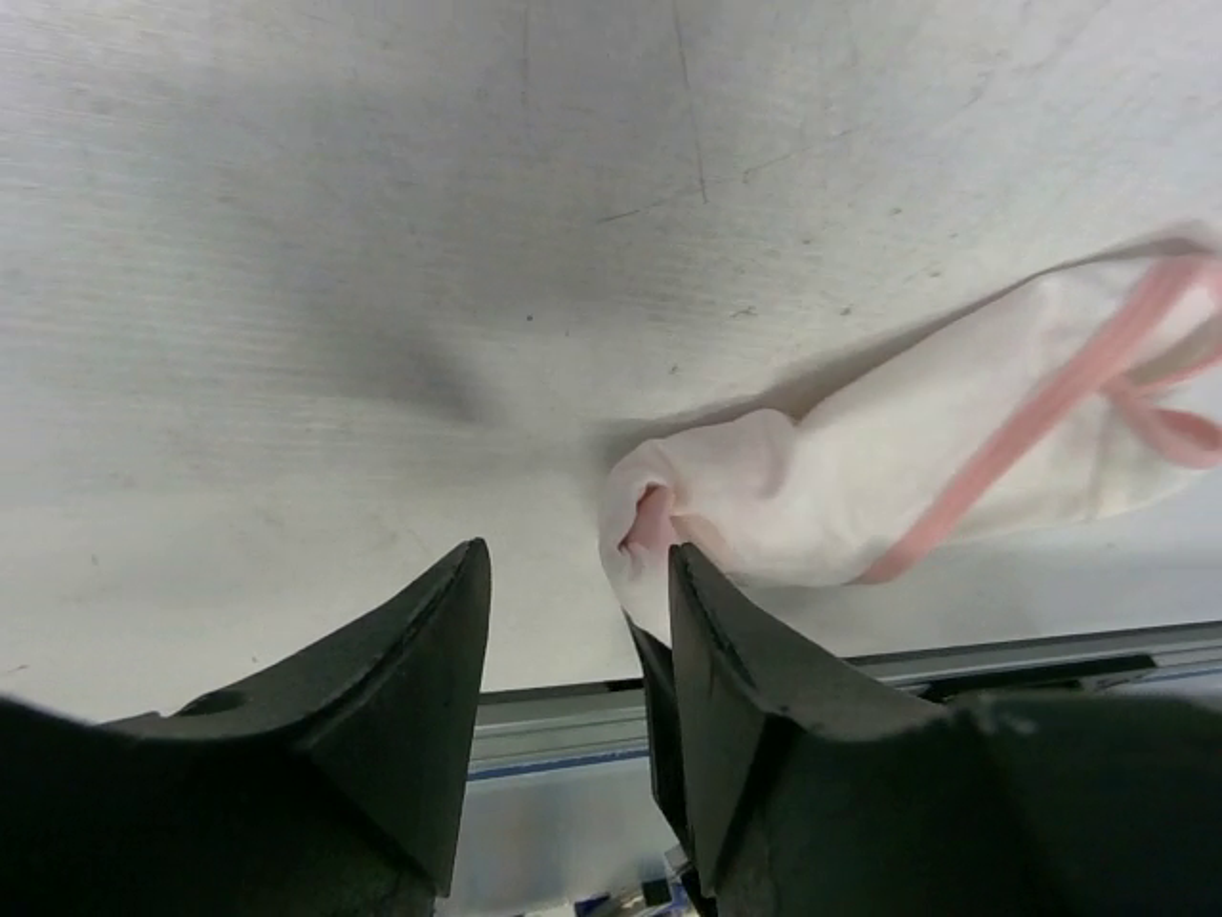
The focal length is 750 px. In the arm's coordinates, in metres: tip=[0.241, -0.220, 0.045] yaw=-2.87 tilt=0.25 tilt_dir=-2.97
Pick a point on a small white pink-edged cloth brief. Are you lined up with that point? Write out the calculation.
Small white pink-edged cloth brief: at (1024, 419)
Where the gripper would land: (548, 420)
Error right in the picture ~ 0.122 m
Error up in the picture ~ -0.018 m
Picture right, in the arm's axes = (cos(yaw), sin(yaw)) = (cos(-2.87), sin(-2.87)) = (-0.963, -0.268)
Picture up, in the arm's axes = (-sin(yaw), cos(yaw)) = (0.268, -0.963)
Move = error right * picture right + error up * picture up = 0.122 * (-0.963, -0.268) + (-0.018) * (0.268, -0.963) = (-0.122, -0.015) m
Goal = tip + move = (0.241, -0.220) + (-0.122, -0.015) = (0.119, -0.235) m
Length of the move = sqrt((-0.122)**2 + (-0.015)**2) = 0.123 m
Lined up (within 0.02 m)? 0.123 >= 0.02, so no
